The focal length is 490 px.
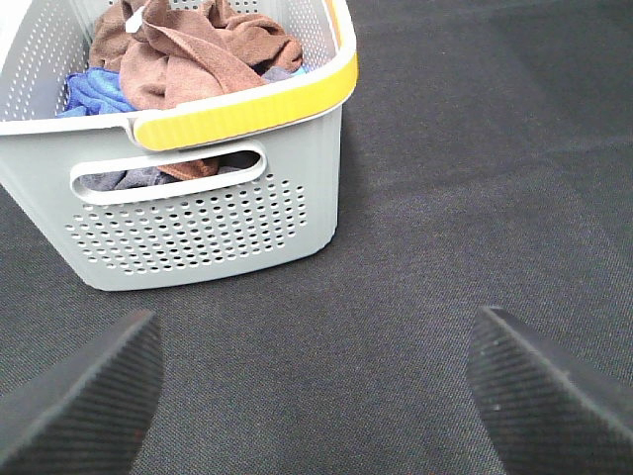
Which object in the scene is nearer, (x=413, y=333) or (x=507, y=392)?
(x=507, y=392)

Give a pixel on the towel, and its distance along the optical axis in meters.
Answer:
[189,58], 0.418 meters

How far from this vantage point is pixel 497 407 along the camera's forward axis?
107mm

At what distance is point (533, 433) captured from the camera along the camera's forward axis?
0.302 ft

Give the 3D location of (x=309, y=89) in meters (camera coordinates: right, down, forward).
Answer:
(-0.003, -0.071, 0.275)

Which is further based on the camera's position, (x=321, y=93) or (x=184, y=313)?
(x=184, y=313)

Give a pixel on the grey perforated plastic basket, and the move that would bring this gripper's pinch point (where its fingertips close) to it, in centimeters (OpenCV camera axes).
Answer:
(197, 223), offset (-8.3, -2.6, 22.5)

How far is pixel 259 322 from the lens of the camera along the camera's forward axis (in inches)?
15.13

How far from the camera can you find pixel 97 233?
1.122 feet

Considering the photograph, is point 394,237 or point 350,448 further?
point 394,237

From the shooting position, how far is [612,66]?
0.578 meters

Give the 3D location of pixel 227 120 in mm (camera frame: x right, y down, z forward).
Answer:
(-49, -54, 275)

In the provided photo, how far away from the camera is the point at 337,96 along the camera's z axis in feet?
0.944

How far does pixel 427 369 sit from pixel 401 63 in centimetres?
39.1

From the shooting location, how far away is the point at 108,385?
0.091m

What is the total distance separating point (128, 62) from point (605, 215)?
1.508ft

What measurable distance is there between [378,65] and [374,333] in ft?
1.184

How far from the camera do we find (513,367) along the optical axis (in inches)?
3.89

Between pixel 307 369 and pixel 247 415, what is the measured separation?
51 millimetres
